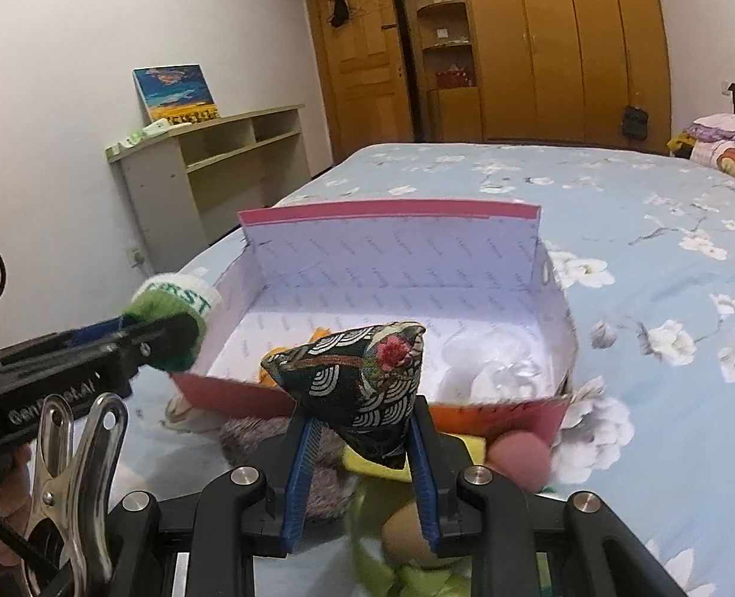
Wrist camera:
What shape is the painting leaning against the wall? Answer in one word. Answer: Rectangular
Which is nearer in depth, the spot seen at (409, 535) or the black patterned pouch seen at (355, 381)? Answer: the black patterned pouch
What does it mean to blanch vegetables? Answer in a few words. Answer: Boil briefly, then chill quickly
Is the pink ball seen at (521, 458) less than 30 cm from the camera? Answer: yep
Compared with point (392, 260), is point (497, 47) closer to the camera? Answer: nope
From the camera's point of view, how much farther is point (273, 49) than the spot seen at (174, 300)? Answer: around 206.8 cm
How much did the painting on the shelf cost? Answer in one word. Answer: Unknown
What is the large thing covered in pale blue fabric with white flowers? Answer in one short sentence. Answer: It is a bed.
